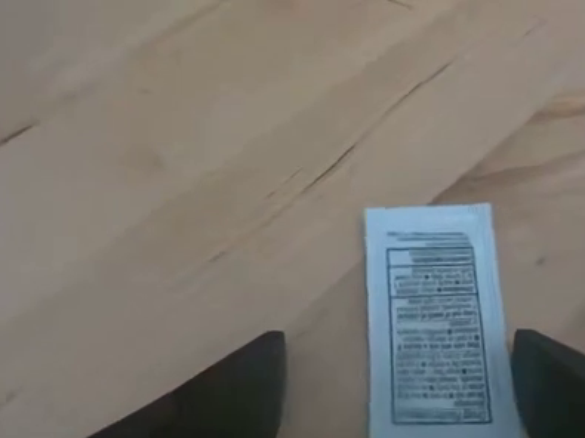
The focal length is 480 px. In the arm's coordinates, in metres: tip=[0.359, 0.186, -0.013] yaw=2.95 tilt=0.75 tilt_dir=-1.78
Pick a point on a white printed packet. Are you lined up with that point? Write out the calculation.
White printed packet: at (442, 406)
Spot straight below the gripper: (402, 352)
Error right in the image ≈ 0.008 m
Error up in the image ≈ -0.012 m
Image right, in the arm's axes = (cos(yaw), sin(yaw)) = (cos(2.95), sin(2.95)) = (-0.982, 0.190)
Image up, in the arm's axes = (-sin(yaw), cos(yaw)) = (-0.190, -0.982)
Move = error right * image right + error up * image up = 0.008 * (-0.982, 0.190) + (-0.012) * (-0.190, -0.982) = (-0.006, 0.013) m
New position = tip + move = (0.359, 0.186) + (-0.006, 0.013) = (0.353, 0.199) m
Distance to move = sqrt((-0.006)^2 + 0.013^2) = 0.014 m
Lined up (within 0.02 m)? 0.014 < 0.02, so yes
